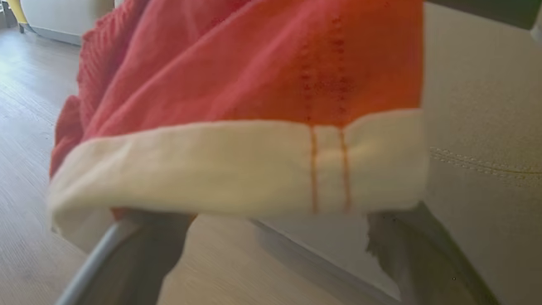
Q1. Give me the depth of the spot at (53, 99). Report lengths in feet.
A1. 5.2 ft

Q2. I need to know: is the spot at (19, 234) nearer the camera than the spot at (27, 21) is?
A2. yes

Q3. camera to the spot at (56, 54) distance pls
Report lengths in feet.
A3. 6.8 ft

Q4. How much is the distance from the spot at (240, 254) to the spot at (53, 99) in feet?
A4. 3.9 ft

Q5. What's the depth to the spot at (69, 83) in feet?
A5. 5.6 ft

